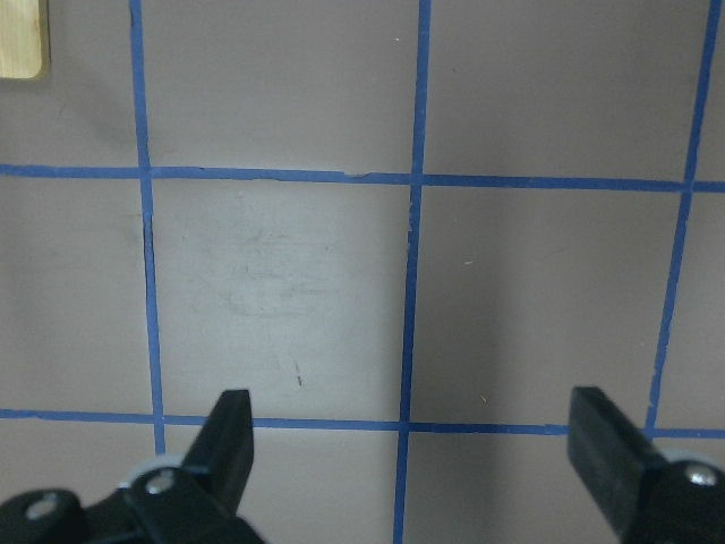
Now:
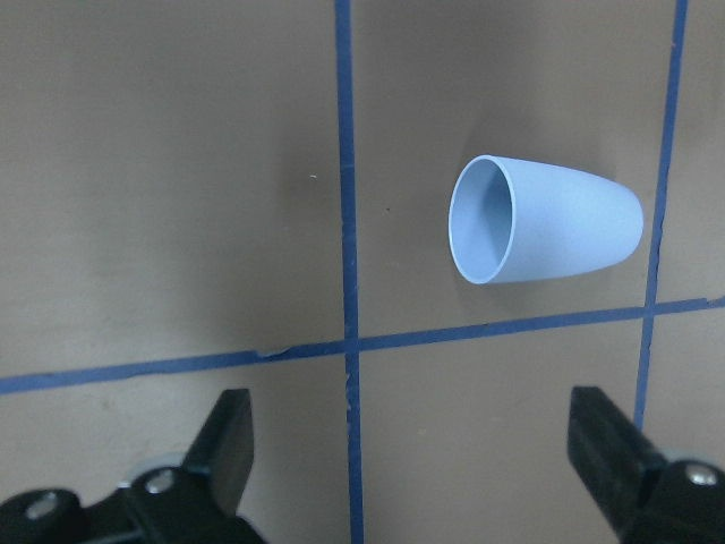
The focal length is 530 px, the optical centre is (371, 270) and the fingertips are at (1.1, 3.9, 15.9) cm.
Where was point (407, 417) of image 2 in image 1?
[457, 247]
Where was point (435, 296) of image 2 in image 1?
[490, 147]
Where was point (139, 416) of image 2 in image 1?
[257, 208]
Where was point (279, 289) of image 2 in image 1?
[364, 126]
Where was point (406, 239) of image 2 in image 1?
[467, 97]
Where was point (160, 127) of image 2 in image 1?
out of view
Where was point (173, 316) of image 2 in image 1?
[286, 137]
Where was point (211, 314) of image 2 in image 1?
[314, 139]
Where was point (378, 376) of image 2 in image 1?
[437, 208]
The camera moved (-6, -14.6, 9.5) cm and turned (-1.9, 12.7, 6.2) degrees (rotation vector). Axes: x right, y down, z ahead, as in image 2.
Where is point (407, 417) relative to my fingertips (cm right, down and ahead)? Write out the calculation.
Same point in image 1: (457, 247)
Lens distortion: small
With the camera's turn undone = (457, 247) rotated by (1.9, -12.7, -6.2) degrees = (335, 227)
Disparity in y = 227 - 417 = -190 px
Pixels from centre = 227 - 270 = -43 px
Depth = (focal length * move down - pixels from centre * move ahead) / disparity = (530 * (-14.6) - (-43) * 9.5) / (-190) = (-7738 - (-408.5)) / (-190) = -7329.5 / (-190) = 38.6 cm
Right of the camera = (x - centre x) * depth / focal length = (407 - 371) * 38.6 / 530 = 2.6 cm
Down from the camera = (y - centre y) * depth / focal length = (417 - 270) * 38.6 / 530 = 10.7 cm
Offset = (right, down, depth) - fingertips = (2.6, 10.7, 38.6) - (1.1, 3.9, 15.9) = (1.5, 6.8, 22.7) cm
If I closed now, would that point be between the fingertips? no
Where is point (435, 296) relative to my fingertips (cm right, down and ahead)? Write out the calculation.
Same point in image 1: (490, 147)
Lens distortion: small
With the camera's turn undone = (490, 147) rotated by (1.9, -12.7, -6.2) degrees = (357, 125)
Disparity in y = 125 - 296 = -171 px
Pixels from centre = 125 - 270 = -145 px
Depth = (focal length * move down - pixels from centre * move ahead) / disparity = (530 * (-14.6) - (-145) * 9.5) / (-171) = (-7738 - (-1377.5)) / (-171) = -6360.5 / (-171) = 37.2 cm
Right of the camera = (x - centre x) * depth / focal length = (435 - 371) * 37.2 / 530 = 4.5 cm
Down from the camera = (y - centre y) * depth / focal length = (296 - 270) * 37.2 / 530 = 1.8 cm
Offset = (right, down, depth) - fingertips = (4.5, 1.8, 37.2) - (1.1, 3.9, 15.9) = (3.4, -2.1, 21.3) cm
If I closed now, would that point be between the fingertips? no
